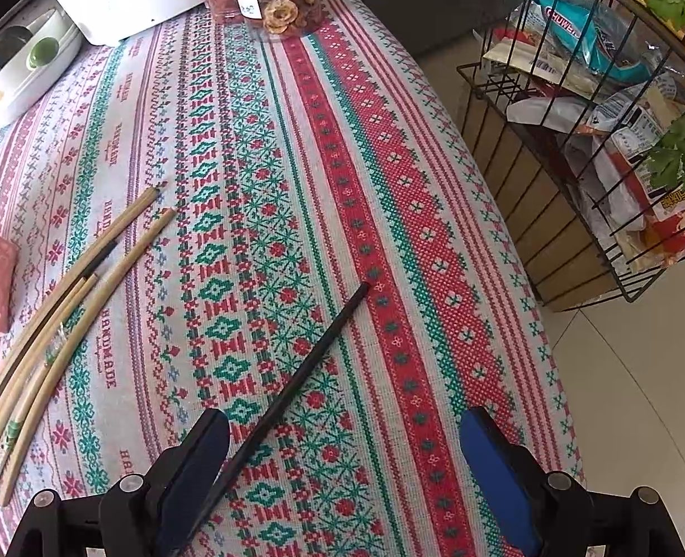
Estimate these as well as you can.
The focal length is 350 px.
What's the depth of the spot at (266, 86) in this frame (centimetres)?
about 18.7 centimetres
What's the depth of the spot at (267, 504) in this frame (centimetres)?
about 11.2 centimetres
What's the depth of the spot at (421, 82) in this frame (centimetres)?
about 18.4 centimetres
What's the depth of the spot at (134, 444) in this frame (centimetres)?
about 12.3 centimetres
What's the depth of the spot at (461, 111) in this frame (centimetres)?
about 36.8 centimetres
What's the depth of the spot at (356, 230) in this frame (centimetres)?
about 14.8 centimetres
